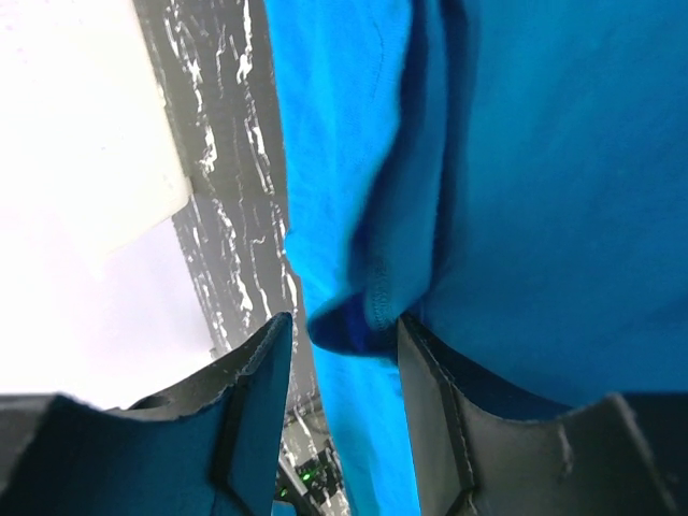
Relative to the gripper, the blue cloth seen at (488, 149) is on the right.
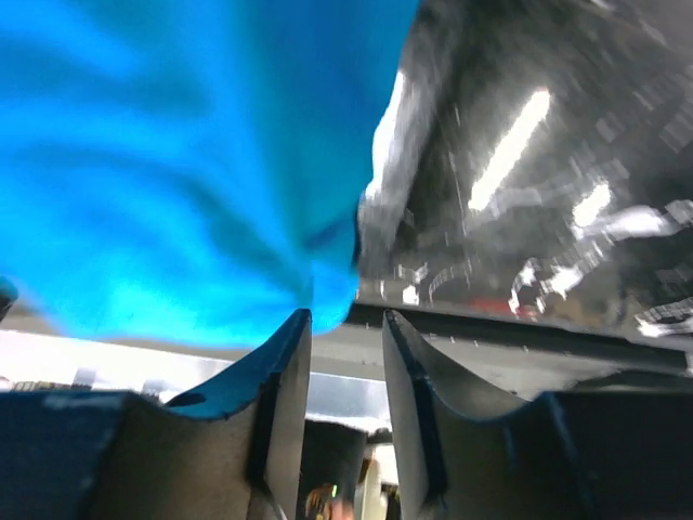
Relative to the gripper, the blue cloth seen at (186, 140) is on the left.
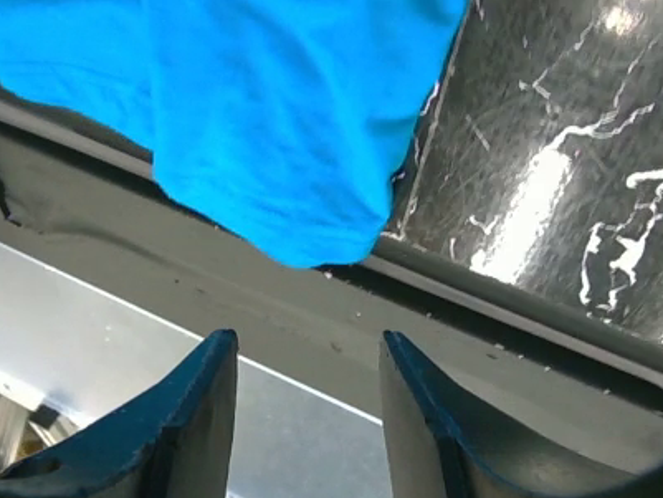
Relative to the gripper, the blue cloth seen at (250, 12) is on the left.
